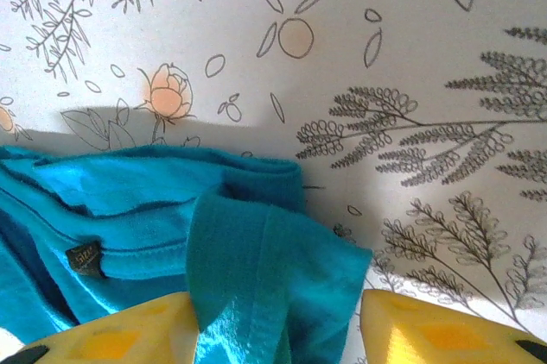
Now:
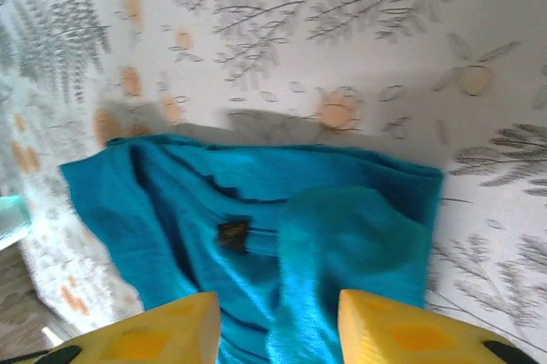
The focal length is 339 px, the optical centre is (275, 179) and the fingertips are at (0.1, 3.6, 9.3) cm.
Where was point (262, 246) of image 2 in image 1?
[118, 269]
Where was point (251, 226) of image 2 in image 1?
[103, 247]
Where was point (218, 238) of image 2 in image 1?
[71, 265]
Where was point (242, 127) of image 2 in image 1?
[78, 127]
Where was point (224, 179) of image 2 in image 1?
[69, 197]
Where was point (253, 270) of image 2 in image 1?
[122, 298]
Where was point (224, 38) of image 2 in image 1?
[26, 16]
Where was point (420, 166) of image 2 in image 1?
[269, 161]
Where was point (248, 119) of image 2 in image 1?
[81, 117]
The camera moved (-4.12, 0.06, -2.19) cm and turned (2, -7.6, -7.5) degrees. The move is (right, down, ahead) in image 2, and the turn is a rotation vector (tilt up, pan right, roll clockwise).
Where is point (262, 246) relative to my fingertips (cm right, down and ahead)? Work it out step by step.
Same point in image 1: (118, 269)
Lens distortion: small
Without the rotation = (118, 269) rotated by (-2, 7.6, 7.5) degrees = (158, 259)
Disparity in x = 158 − 262 = -104 px
Pixels from centre = 158 − 275 = -117 px
Depth = (focal length × move right − pixels from centre × move ahead) ÷ disparity = (339 × (-4.12) − (-117) × (-2.19)) ÷ (-104) = (-1396.68 − 256.23) ÷ (-104) = -1652.91 ÷ (-104) = 15.9 cm
Right of the camera = (x − centre x) × depth ÷ focal length = (262 − 275) × 15.9 ÷ 339 = -0.6 cm
Down from the camera = (y − centre y) × depth ÷ focal length = (246 − 179) × 15.9 ÷ 339 = 3.1 cm
Offset = (right, down, depth) − fingertips = (-0.6, 3.1, 15.9) − (0.1, 3.6, 9.3) = (-0.7, -0.5, 6.6) cm
Between the fingers? no
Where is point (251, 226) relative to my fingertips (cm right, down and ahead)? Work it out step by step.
Same point in image 1: (103, 247)
Lens distortion: small
Without the rotation = (103, 247) rotated by (-2, 7.6, 7.5) degrees = (148, 236)
Disparity in x = 148 − 251 = -103 px
Pixels from centre = 148 − 275 = -127 px
Depth = (focal length × move right − pixels from centre × move ahead) ÷ disparity = (339 × (-4.12) − (-127) × (-2.19)) ÷ (-103) = (-1396.68 − 278.13) ÷ (-103) = -1674.81 ÷ (-103) = 16.3 cm
Right of the camera = (x − centre x) × depth ÷ focal length = (251 − 275) × 16.3 ÷ 339 = -1.2 cm
Down from the camera = (y − centre y) × depth ÷ focal length = (226 − 179) × 16.3 ÷ 339 = 2.3 cm
Offset = (right, down, depth) − fingertips = (-1.2, 2.3, 16.3) − (0.1, 3.6, 9.3) = (-1.3, -1.3, 7.0) cm
Between the fingers? no
